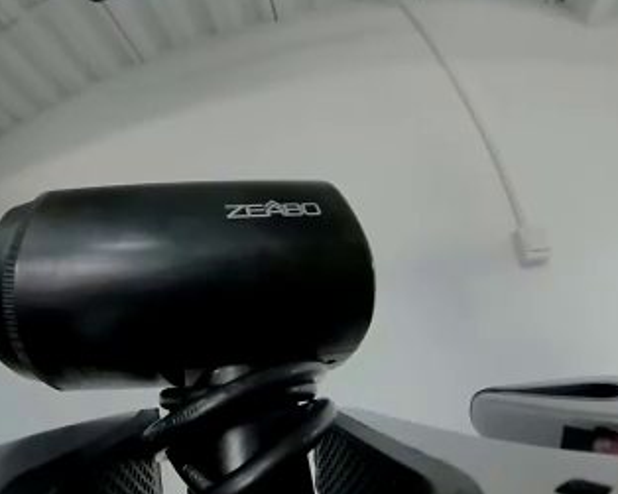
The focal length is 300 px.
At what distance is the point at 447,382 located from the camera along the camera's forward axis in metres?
0.629

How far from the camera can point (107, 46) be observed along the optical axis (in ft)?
3.618

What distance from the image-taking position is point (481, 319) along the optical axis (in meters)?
0.671

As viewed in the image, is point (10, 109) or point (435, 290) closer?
point (435, 290)

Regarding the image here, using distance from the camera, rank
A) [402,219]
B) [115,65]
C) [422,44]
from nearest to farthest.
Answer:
[402,219]
[422,44]
[115,65]

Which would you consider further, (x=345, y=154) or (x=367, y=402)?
(x=345, y=154)

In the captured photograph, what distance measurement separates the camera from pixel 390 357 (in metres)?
0.662

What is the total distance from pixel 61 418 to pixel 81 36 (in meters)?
1.681

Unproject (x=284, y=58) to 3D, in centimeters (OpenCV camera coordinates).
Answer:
(-6.8, -74.5, 107.6)

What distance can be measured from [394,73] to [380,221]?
1.884ft

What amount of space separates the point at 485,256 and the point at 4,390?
166.2 cm

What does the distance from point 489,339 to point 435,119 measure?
25.18 inches

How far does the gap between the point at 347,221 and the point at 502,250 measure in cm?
77.8

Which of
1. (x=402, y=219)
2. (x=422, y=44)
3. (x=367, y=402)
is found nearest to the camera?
(x=367, y=402)

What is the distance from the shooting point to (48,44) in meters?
0.962

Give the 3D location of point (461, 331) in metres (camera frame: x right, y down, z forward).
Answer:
(0.357, 0.189, 0.666)

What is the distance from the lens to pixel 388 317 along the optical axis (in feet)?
2.280

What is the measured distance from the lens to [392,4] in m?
1.145

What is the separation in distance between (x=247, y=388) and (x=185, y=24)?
5.260ft

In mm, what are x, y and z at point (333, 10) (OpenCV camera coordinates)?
(156, -1049, 1170)

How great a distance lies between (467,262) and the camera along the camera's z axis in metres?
0.723

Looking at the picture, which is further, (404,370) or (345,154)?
(345,154)

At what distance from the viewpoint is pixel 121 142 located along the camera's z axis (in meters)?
1.035
